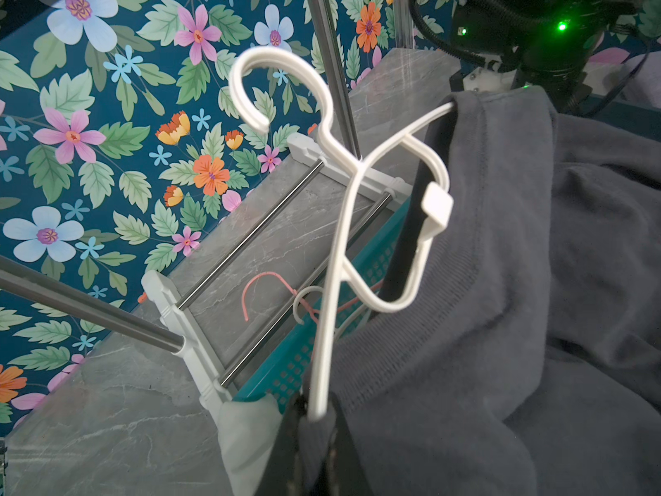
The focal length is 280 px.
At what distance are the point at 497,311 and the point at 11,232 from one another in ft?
1.929

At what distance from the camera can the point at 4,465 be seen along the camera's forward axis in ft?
1.399

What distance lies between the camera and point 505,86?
0.924 ft

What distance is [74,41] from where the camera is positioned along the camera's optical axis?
13.60 inches

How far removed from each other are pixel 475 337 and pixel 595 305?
0.409 feet

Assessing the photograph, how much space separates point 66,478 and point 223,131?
1.880 feet

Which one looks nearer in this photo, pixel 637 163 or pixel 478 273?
pixel 478 273

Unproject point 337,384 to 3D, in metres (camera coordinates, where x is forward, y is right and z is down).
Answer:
(0.103, 0.002, 0.048)

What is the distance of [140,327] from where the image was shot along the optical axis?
0.318 metres

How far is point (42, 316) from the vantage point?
0.441 meters

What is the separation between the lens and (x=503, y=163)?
15.7cm

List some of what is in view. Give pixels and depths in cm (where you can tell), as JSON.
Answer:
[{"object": "t-shirt", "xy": [578, 300], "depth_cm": 18.9}, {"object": "pink hanger", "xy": [295, 292]}, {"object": "basket", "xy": [279, 364], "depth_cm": 27.9}]

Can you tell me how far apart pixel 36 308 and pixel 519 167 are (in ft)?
2.169

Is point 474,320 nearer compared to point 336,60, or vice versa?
point 474,320

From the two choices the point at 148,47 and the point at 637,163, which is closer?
the point at 637,163

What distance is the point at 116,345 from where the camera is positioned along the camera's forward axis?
0.485m

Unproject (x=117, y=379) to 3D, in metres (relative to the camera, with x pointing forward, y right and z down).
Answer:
(0.445, -0.357, 0.206)

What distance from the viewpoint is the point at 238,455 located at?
234 mm
